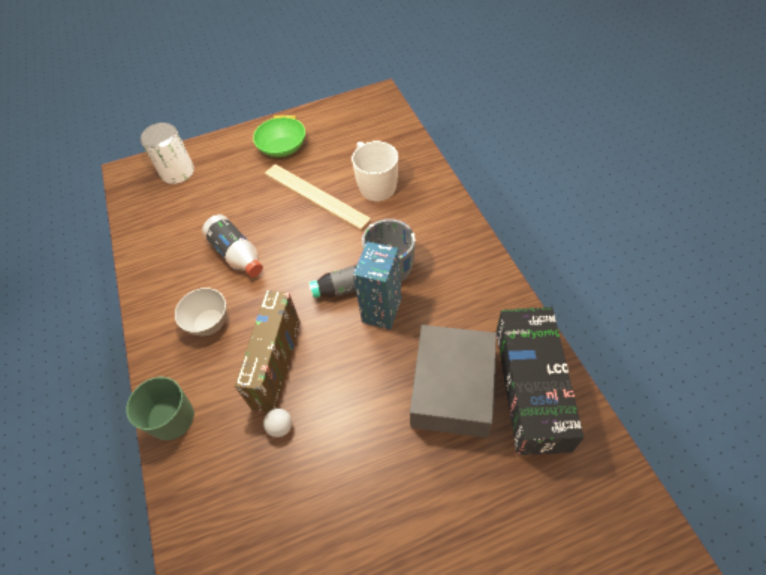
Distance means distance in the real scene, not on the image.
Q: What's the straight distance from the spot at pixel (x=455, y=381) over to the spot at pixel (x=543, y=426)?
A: 0.139 m
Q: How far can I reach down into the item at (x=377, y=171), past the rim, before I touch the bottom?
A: 0.083 m
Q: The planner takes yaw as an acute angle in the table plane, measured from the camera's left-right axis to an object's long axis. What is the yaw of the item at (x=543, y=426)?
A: 88°
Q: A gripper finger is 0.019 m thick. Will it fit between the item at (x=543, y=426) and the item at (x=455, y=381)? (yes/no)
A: No
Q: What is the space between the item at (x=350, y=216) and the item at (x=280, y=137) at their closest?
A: 0.016 m
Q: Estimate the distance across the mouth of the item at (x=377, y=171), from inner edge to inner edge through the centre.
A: 0.087 m
